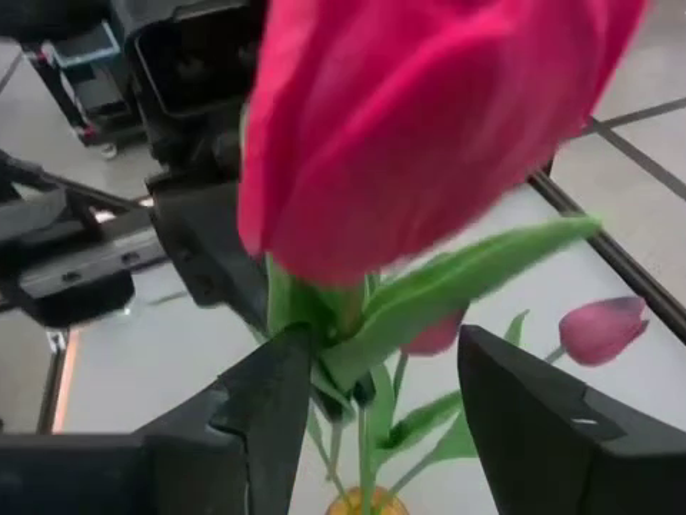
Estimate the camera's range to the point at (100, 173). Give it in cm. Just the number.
251.1
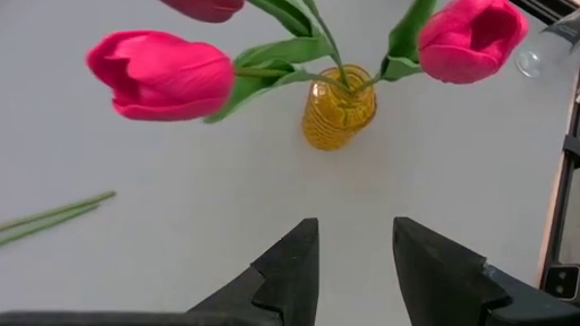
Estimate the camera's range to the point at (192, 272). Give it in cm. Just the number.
36.3
